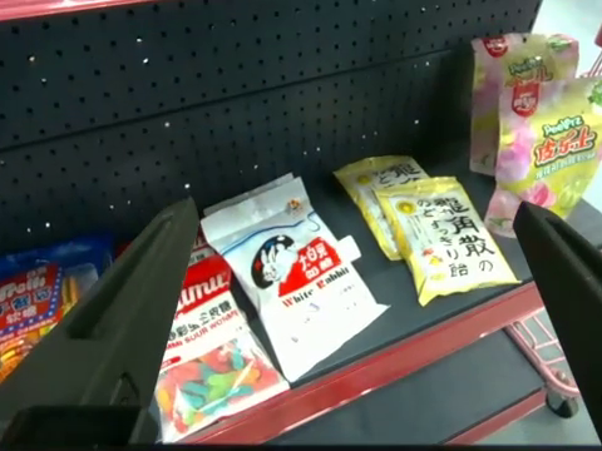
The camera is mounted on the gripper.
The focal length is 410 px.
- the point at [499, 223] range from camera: 0.54 m
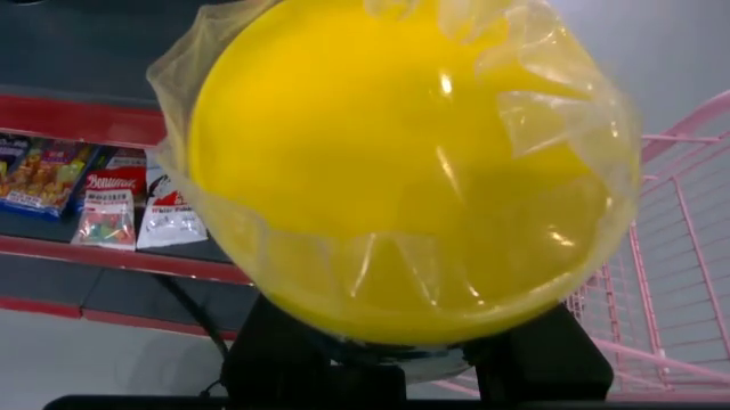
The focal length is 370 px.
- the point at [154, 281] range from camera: 1.11 m
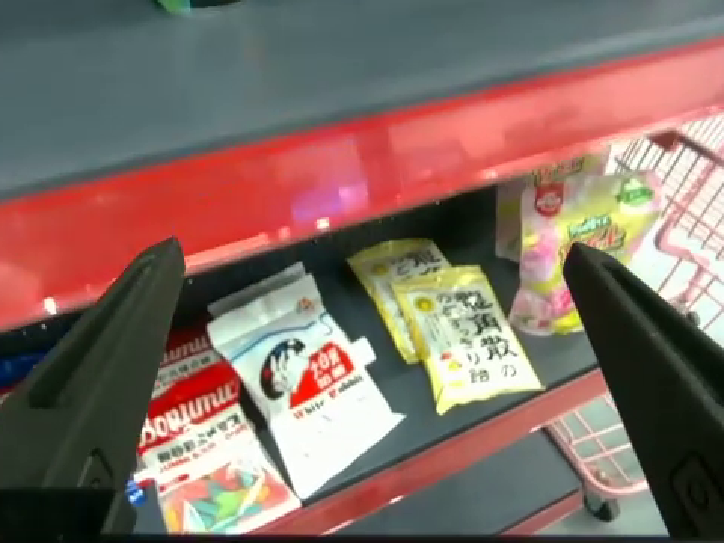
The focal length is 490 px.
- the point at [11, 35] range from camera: 0.26 m
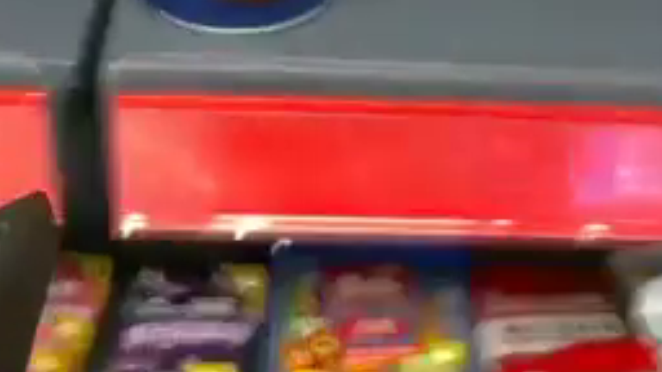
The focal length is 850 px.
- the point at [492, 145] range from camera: 0.25 m
